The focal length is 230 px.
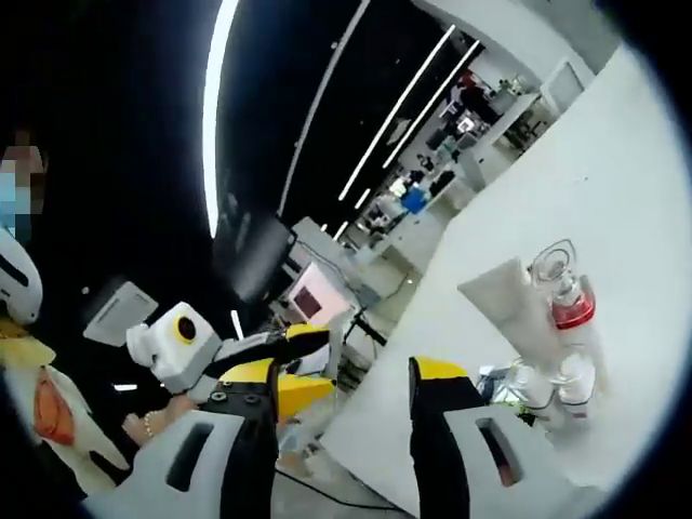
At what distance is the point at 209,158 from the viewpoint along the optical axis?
169.1cm

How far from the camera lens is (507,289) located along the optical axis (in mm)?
130

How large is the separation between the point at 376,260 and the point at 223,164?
2.94m

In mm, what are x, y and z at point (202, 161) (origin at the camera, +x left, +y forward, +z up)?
(1362, 1791, 979)

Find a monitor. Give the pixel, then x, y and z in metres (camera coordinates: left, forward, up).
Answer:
(324, 294), at (0.064, 0.848, -0.123)

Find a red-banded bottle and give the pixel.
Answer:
(567, 301)

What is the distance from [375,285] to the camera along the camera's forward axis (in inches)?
158.96

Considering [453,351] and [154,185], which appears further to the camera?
[154,185]

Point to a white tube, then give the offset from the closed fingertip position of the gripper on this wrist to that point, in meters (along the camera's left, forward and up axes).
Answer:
(500, 303), offset (-0.106, 0.012, 0.024)

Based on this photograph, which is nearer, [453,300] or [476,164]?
[453,300]

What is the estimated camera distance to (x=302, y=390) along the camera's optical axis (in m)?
0.13

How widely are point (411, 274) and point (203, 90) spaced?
154.51 inches

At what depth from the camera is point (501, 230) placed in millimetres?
537

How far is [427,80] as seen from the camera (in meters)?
3.60

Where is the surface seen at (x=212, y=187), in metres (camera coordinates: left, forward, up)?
(1.325, 1.996, 0.758)

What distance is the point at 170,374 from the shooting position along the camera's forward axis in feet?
0.46

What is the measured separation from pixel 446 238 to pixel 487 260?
510mm

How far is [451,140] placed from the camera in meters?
4.15

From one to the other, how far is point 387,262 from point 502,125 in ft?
9.74

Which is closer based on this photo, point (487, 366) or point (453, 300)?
point (487, 366)
